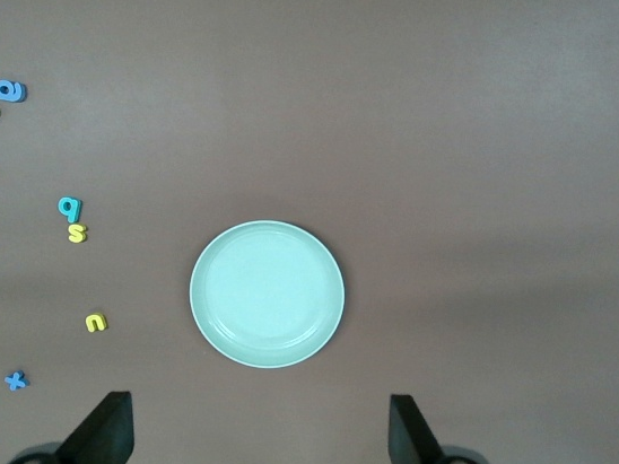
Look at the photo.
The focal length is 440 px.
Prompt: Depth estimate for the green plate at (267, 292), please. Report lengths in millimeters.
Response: 577 mm.

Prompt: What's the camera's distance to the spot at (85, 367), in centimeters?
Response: 60.5 cm.

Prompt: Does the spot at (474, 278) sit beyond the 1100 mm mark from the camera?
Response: No.

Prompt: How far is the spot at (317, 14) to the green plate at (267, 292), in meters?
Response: 0.350 m.

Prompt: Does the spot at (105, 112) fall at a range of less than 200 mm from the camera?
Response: No.

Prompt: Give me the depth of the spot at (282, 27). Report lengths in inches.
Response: 20.7 in.

